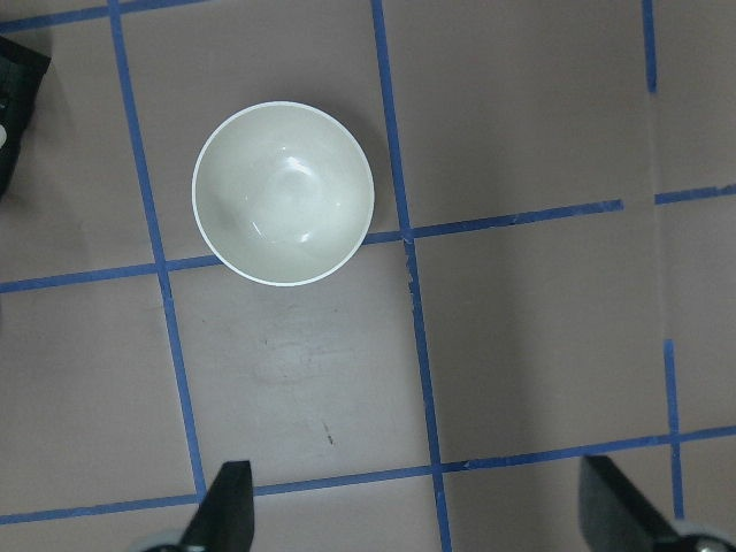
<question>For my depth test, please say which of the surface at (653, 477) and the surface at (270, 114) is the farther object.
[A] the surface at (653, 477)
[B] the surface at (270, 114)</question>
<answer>A</answer>
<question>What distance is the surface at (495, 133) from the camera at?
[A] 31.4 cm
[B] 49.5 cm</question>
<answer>B</answer>
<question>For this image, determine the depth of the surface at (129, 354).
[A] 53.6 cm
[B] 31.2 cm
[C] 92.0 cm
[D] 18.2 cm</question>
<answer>A</answer>
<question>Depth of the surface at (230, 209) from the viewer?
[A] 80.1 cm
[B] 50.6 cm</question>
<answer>B</answer>
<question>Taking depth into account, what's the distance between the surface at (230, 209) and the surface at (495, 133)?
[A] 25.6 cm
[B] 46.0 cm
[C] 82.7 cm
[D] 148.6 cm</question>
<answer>A</answer>
